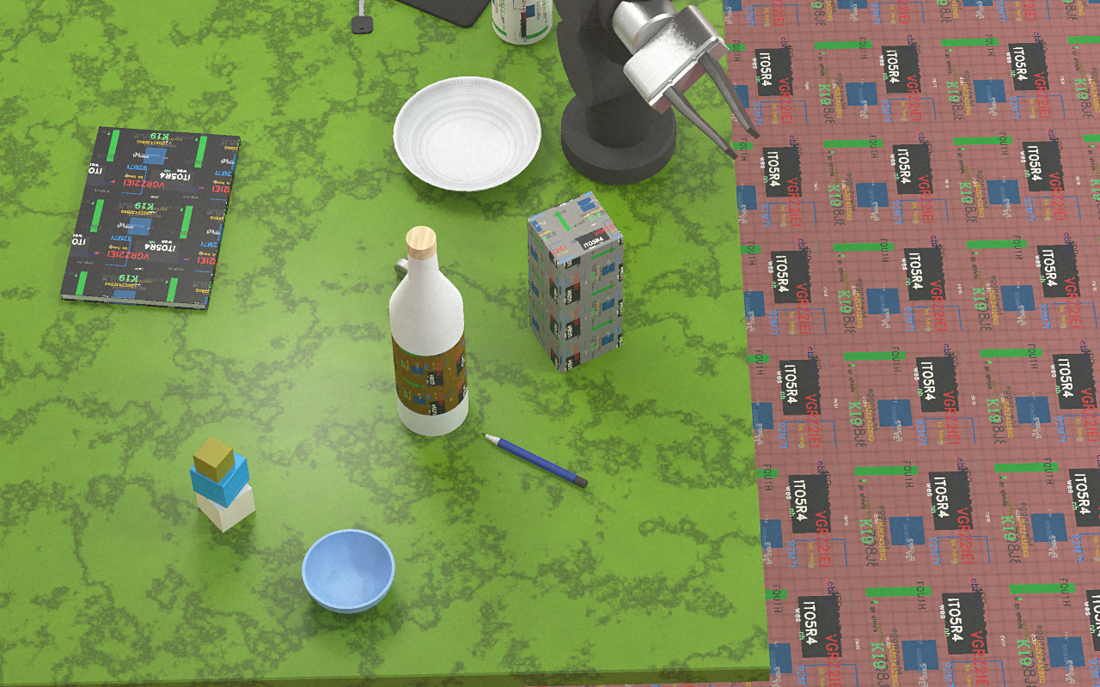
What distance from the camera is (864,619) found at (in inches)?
159.54

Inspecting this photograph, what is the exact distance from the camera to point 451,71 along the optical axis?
3540mm

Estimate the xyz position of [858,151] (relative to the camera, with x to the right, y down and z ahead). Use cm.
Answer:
(46.0, -28.6, 451.5)

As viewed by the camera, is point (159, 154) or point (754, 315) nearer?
point (159, 154)

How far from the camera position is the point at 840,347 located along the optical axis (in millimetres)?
4310

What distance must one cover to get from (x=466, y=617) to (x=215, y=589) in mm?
263

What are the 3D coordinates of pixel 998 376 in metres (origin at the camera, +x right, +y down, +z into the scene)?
(0.632, 0.047, 4.278)

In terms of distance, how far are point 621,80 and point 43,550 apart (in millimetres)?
802

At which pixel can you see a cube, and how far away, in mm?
[214, 459], 3094 mm

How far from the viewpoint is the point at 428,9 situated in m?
3.586

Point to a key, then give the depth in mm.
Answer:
(362, 21), 3581 mm

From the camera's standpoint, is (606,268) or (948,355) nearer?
(606,268)

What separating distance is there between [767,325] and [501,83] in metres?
0.964

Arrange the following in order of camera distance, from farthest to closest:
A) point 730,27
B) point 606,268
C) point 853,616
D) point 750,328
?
point 730,27 > point 750,328 > point 853,616 > point 606,268

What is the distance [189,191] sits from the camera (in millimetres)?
3425

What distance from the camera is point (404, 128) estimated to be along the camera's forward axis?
3.461 meters

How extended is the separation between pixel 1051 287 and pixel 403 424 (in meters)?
1.429

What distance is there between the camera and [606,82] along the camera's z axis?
129.92 inches

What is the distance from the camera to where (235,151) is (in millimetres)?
3458
